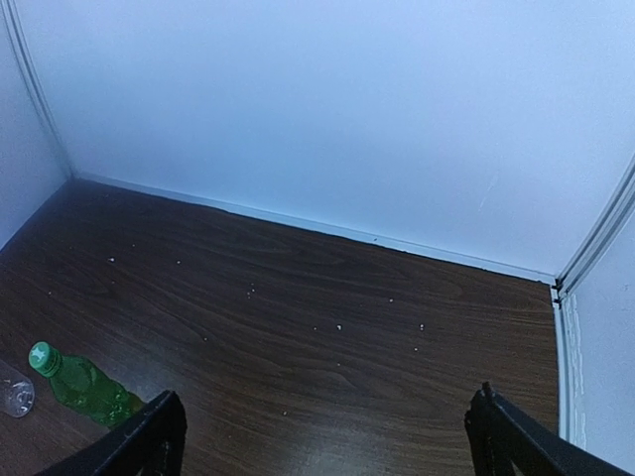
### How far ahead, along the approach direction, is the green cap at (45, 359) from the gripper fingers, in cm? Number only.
9.6

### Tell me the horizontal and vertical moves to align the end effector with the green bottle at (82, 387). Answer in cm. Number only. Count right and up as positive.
[-24.7, -15.9]

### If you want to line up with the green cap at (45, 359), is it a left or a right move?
left

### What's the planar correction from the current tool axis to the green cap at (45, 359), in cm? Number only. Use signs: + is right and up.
[-26.0, -10.8]

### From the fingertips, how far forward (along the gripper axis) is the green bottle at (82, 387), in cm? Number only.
11.3

